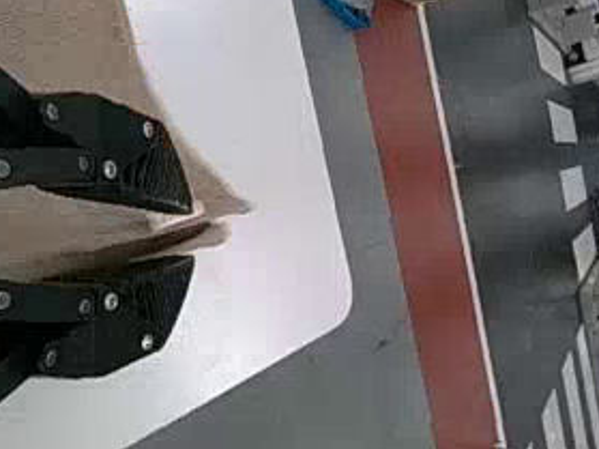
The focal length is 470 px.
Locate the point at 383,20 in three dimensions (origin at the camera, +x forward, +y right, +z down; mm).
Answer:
(2621, 479, -1159)

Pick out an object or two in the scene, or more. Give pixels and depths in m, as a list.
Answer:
- towel (39, 26): 0.321 m

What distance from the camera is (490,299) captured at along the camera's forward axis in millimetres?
3355

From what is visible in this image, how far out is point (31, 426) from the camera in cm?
27.8

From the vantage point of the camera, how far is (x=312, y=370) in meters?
1.770

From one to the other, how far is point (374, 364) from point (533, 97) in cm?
458.0

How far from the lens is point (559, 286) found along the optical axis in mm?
4954

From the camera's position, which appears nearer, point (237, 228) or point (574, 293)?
point (237, 228)

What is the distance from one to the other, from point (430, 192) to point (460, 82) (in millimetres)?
1198

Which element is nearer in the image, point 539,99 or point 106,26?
point 106,26

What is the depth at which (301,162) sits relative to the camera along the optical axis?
1.591 feet

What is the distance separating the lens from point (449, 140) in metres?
3.174

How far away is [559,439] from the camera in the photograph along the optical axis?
4.069 meters

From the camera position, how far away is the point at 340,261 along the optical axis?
1.669ft

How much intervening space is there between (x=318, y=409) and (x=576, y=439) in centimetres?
421.0

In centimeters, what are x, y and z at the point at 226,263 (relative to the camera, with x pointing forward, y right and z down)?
(39.9, -6.0, 3.3)

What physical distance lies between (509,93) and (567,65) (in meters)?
4.491

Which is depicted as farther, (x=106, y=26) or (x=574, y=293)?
(x=574, y=293)
